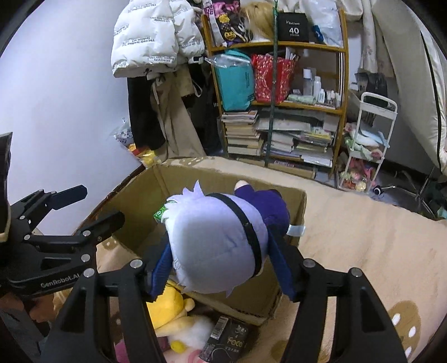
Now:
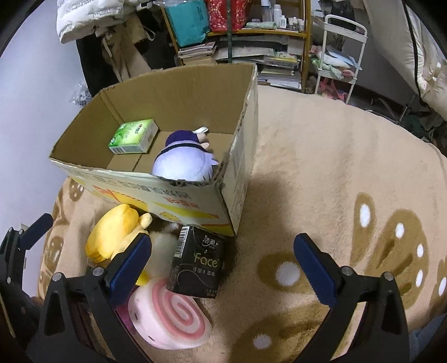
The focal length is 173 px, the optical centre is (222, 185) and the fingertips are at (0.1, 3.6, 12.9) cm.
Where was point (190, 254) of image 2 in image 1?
[225, 338]
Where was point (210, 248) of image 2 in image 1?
[240, 334]
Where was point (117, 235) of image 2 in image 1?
[166, 318]
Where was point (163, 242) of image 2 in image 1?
[203, 325]
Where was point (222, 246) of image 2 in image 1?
[248, 332]
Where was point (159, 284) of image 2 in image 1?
[194, 353]
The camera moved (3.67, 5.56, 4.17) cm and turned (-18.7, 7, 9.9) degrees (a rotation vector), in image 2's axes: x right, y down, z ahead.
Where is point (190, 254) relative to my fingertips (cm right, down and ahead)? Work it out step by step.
In image 1: (225, 338)
Lens distortion: too large to triangulate
Depth by eye: about 14.2 cm
Right of the camera: about -2.8 cm
Down from the camera: about 6.1 cm
From the fingertips = (right, down, depth) - fingertips = (-2.8, 6.1, 14.2) - (0.1, 3.6, 12.9) = (-2.9, 2.5, 1.3) cm
If I closed now, would that point be between the fingertips? no
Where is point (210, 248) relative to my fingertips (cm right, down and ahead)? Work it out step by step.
In image 1: (240, 334)
Lens distortion: too large to triangulate
Depth by eye: about 15.6 cm
Right of the camera: about -1.2 cm
Down from the camera: about 6.0 cm
From the fingertips = (right, down, depth) - fingertips = (-1.2, 6.0, 15.6) - (0.1, 3.6, 12.9) = (-1.3, 2.4, 2.7) cm
If I closed now, would that point be between the fingertips? no
